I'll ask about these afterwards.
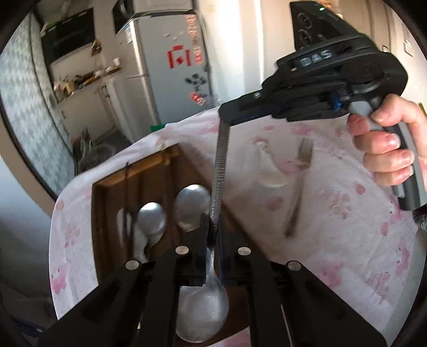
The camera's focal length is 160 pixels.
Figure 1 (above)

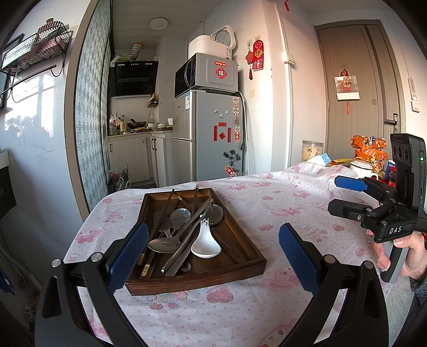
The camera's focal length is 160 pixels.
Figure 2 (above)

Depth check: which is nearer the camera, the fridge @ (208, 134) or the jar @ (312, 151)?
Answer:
The jar.
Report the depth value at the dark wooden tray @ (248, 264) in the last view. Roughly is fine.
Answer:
18 centimeters.
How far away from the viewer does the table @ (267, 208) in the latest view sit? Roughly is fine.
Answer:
38 centimeters.
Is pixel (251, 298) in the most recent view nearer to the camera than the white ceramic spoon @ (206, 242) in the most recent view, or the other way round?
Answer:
Pixel (251, 298) in the most recent view.
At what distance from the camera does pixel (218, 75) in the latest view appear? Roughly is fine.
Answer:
91 centimeters.
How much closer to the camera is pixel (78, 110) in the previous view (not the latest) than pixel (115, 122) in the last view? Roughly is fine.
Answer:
54 centimeters.
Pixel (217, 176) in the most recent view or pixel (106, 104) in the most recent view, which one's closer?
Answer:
Pixel (217, 176) in the most recent view.
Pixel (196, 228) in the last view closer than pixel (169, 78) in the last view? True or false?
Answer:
True.
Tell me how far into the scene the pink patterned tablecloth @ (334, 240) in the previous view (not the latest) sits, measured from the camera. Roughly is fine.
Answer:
15 centimeters.
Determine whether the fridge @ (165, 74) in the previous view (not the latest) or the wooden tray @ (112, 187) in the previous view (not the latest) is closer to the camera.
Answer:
The wooden tray.
